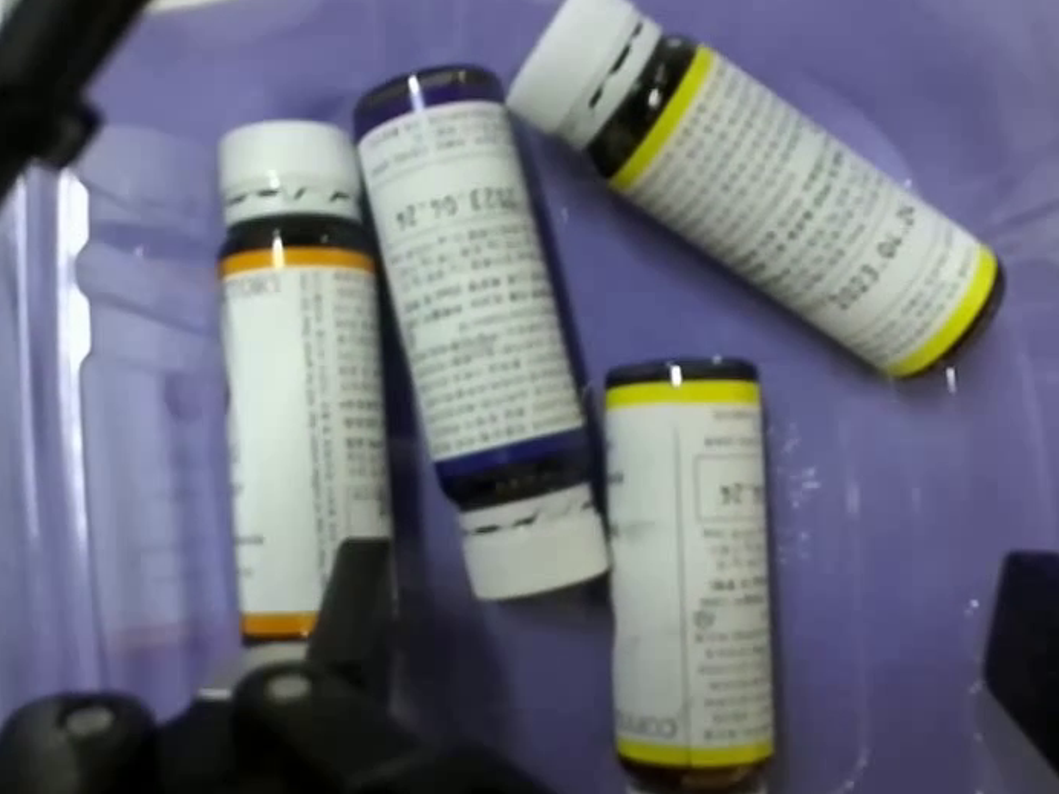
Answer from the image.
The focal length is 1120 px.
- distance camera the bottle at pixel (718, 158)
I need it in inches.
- About 6.3 inches.
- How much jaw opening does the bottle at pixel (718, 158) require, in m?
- About 0.023 metres.
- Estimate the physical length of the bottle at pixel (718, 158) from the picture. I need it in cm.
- About 7.9 centimetres.
